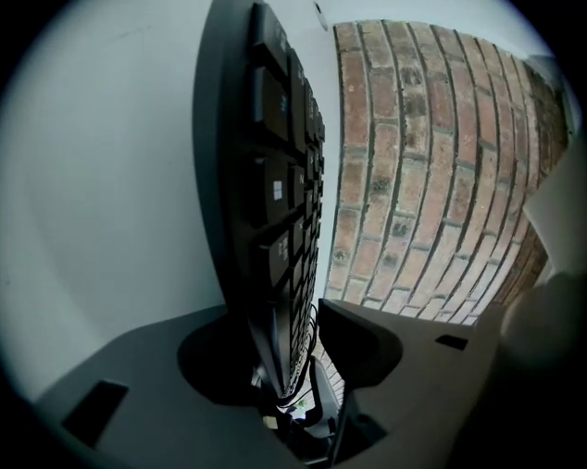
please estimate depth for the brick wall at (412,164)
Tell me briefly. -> About 226 millimeters.
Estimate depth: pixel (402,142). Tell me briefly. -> Estimated at 220 millimeters.
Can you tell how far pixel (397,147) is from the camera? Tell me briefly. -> Estimated at 229 millimeters.
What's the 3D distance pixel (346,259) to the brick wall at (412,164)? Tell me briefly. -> About 291 millimeters.
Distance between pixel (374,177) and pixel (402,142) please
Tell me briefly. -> 99 millimeters
